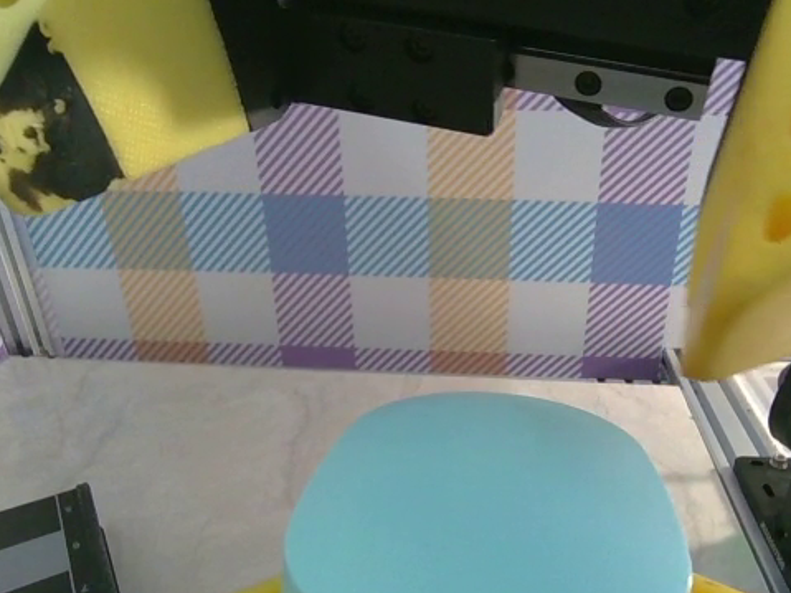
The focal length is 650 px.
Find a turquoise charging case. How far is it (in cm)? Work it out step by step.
Location: (486, 562)
Endpoints: (284, 573), (691, 573)
Apparent span = 691 - 284 = 407 px
Actual span ≈ 3.5 cm
Depth = focal length · actual span / apparent span = 650 · 3.5 / 407 = 5.6 cm
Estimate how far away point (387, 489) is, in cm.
6.5
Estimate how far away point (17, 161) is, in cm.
8.9
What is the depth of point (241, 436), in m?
0.56
